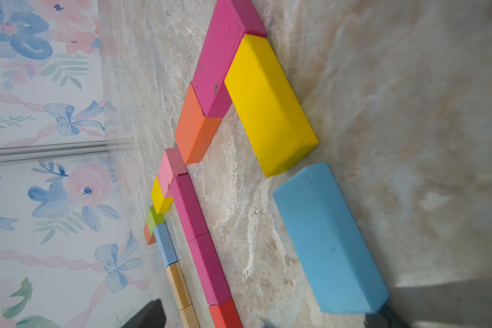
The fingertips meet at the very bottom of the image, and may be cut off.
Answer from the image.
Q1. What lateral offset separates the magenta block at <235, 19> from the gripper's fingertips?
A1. 0.7 inches left

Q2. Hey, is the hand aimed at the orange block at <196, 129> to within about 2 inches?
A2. no

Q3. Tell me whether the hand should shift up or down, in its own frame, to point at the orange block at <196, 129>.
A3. up

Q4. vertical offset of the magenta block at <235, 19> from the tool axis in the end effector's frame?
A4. 4.3 inches up

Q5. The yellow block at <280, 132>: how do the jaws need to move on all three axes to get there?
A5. 0.1 inches right, then 2.5 inches up, then 1.5 inches forward

